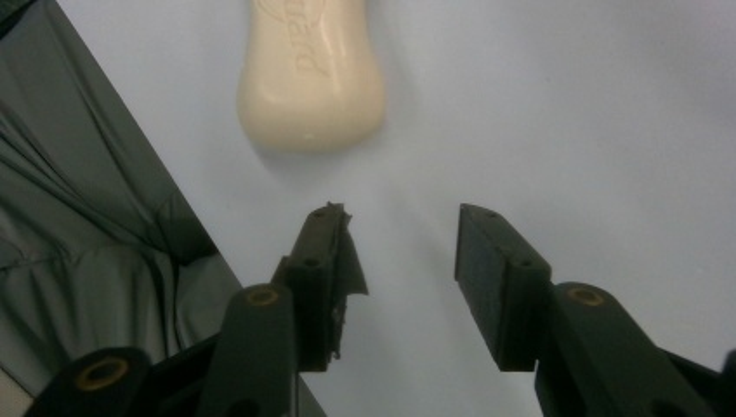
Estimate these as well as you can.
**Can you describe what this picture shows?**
A dark two-fingered gripper is open over a white surface with a cream-coloured bar of soap at the top and grey-green fabric on the left.

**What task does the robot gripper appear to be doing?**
The open gripper seems to be approaching a bar of soap, perhaps to pick it up.

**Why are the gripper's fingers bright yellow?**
They aren't; they are black or dark grey.

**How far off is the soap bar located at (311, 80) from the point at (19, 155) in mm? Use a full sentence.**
Measured point to point, the point at (19, 155) and the soap bar located at (311, 80) are 213 mm apart.

